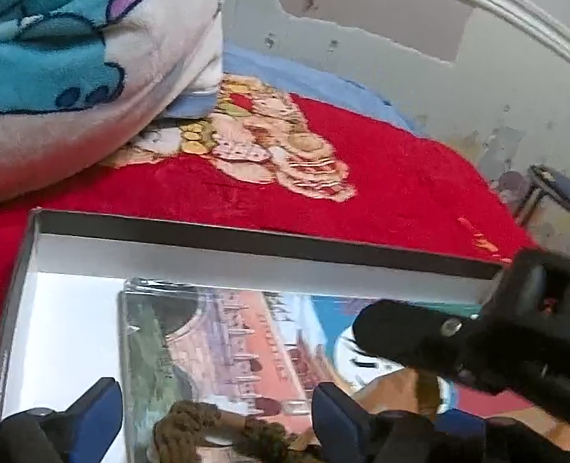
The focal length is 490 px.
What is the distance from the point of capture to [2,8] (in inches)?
8.79

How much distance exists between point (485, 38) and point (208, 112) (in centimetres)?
103.4

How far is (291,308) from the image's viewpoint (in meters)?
0.277

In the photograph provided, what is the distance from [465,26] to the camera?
1173 mm

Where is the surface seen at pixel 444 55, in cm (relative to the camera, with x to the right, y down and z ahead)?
(42.8, -46.7, 120.3)

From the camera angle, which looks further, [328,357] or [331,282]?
[331,282]

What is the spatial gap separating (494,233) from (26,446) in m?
0.520

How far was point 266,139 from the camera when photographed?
0.491 m

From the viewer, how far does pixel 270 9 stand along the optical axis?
40.43 inches

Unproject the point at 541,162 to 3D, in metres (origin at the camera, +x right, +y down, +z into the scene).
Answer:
(0.883, -0.247, 1.515)

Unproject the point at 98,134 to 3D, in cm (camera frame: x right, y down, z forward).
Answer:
(-11.6, -6.3, 29.2)

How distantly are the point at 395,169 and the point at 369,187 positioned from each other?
0.086 metres

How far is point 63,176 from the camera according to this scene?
30.4 centimetres

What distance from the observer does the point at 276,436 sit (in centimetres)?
18.3

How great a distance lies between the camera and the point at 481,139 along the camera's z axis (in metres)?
1.391

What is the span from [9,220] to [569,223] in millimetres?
1962

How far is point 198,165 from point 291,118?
20.6 cm

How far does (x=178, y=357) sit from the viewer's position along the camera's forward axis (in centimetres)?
22.3

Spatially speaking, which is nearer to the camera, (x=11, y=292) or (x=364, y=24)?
(x=11, y=292)

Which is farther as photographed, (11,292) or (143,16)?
(143,16)

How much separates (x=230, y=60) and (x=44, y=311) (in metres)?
0.625

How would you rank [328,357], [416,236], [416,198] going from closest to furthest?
[328,357] → [416,236] → [416,198]

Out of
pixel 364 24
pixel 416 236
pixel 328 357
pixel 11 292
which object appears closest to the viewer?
pixel 11 292
